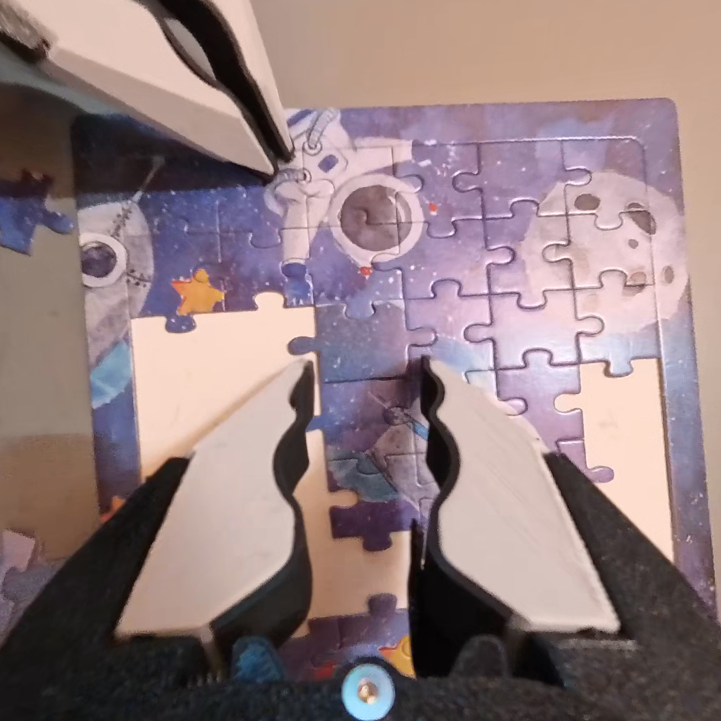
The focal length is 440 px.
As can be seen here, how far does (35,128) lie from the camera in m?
0.16

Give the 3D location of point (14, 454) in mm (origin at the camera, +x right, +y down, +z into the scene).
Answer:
(-115, 33, 149)

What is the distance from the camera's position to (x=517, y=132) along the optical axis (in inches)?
6.72

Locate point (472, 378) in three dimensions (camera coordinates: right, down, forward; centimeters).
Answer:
(4.1, 0.8, 15.9)

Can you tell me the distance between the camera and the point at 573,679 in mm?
51

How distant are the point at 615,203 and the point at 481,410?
0.12 m

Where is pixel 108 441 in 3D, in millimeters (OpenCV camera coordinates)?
(-85, 29, 151)

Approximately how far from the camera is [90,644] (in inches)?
2.26

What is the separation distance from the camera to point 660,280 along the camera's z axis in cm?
16.6

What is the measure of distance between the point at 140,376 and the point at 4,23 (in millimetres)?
91

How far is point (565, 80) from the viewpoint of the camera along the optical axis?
174 mm

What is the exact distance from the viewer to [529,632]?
57 mm

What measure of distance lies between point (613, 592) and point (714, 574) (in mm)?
138

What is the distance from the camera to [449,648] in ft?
0.47

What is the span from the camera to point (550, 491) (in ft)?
0.26
